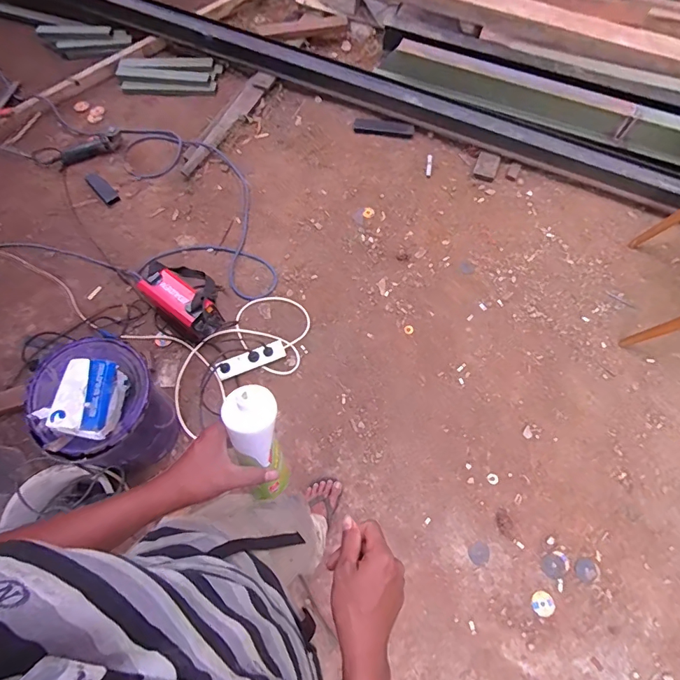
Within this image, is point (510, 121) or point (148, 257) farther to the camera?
point (510, 121)

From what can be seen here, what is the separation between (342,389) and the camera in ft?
5.117

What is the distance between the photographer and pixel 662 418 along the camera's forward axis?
1.533 m

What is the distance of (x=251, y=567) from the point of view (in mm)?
586

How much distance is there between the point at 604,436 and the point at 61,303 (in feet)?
6.831

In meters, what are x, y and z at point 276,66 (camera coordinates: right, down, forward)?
(-0.327, -1.410, 2.226)

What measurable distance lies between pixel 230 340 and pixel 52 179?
4.262 ft

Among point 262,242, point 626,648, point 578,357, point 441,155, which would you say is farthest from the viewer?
point 441,155

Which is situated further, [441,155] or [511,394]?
[441,155]

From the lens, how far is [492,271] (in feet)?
5.807

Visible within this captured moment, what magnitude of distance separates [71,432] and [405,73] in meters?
2.171

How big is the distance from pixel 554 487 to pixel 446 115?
1706 mm

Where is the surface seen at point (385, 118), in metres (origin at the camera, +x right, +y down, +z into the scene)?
(0.222, -1.073, 2.090)

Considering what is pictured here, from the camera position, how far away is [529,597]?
130.8cm

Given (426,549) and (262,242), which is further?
(262,242)

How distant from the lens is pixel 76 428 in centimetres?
103.5

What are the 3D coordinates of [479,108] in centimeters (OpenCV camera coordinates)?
(66.3, -109.8, 204.9)

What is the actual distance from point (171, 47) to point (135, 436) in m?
2.152

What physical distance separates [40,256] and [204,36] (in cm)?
146.7

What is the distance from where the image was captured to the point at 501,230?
1.860 m

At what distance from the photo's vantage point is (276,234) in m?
1.835

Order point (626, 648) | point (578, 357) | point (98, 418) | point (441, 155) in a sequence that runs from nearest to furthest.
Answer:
point (98, 418) < point (626, 648) < point (578, 357) < point (441, 155)

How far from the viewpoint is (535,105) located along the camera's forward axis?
202.2 centimetres
